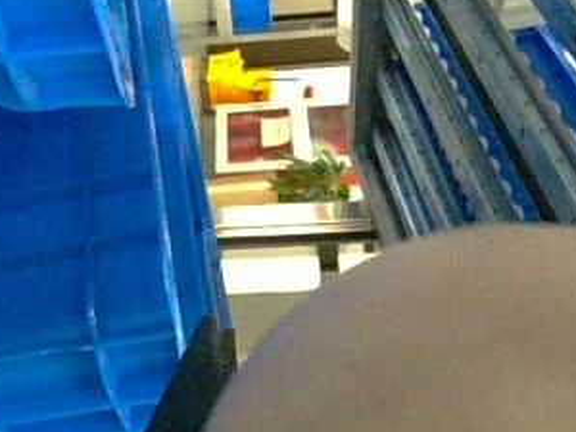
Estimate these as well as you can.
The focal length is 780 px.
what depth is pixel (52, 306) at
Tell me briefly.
It's roughly 0.267 m from the lens.

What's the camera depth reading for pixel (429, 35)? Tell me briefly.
Roughly 1.047 m from the viewpoint.

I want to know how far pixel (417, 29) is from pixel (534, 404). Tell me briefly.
Roughly 1.039 m in a straight line.

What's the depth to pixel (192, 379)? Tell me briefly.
The camera is 0.100 m from pixel (192, 379).

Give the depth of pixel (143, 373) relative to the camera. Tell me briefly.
Around 0.279 m.

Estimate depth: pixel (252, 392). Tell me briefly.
Close to 0.081 m.

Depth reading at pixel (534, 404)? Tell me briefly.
Pixel (534, 404) sits about 0.069 m away.

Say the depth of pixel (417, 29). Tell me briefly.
I'd estimate 1.061 m.

